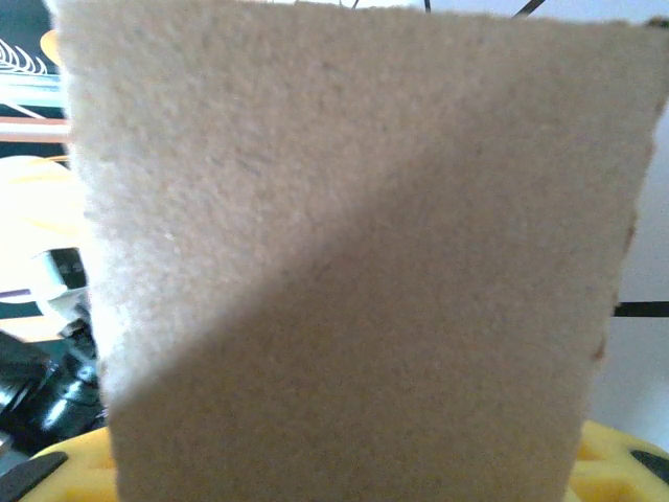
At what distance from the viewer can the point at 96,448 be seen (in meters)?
0.065

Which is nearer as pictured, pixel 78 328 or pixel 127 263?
pixel 127 263

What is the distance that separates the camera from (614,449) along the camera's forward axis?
6.2cm

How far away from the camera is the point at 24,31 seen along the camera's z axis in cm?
60.9

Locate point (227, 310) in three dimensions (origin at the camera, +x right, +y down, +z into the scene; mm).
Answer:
(-13, 7, 52)

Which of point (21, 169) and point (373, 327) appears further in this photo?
point (21, 169)

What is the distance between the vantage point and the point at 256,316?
0.171 feet

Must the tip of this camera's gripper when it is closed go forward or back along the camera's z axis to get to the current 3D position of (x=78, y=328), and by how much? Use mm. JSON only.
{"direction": "forward", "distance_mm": 258}

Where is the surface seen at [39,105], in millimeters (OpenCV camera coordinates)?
(-522, -266, 723)

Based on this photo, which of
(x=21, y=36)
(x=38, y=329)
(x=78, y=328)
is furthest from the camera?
(x=38, y=329)

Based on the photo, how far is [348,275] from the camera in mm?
51

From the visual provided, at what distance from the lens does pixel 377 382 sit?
0.055 metres

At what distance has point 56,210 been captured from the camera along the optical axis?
0.721m

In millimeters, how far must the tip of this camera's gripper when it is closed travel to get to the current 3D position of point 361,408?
40

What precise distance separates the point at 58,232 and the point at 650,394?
0.836 meters

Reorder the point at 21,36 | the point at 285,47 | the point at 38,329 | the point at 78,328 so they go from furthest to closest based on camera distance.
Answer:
1. the point at 38,329
2. the point at 21,36
3. the point at 78,328
4. the point at 285,47

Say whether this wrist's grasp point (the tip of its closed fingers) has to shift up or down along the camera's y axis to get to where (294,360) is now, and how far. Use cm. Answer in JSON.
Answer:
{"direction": "up", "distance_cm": 2.1}

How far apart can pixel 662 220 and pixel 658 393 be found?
45 millimetres

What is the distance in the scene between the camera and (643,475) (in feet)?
0.184

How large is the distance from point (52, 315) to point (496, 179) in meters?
0.422

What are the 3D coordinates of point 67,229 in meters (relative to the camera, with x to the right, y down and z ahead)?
(-0.470, -0.045, 0.722)

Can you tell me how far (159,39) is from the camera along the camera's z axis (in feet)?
0.141

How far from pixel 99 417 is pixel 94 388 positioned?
1.48 inches

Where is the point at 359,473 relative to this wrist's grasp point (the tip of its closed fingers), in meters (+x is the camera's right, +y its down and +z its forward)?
(0.001, -0.003, -0.035)

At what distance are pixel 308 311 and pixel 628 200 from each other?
41 mm

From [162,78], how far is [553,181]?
0.150 feet

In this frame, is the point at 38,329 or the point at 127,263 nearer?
the point at 127,263
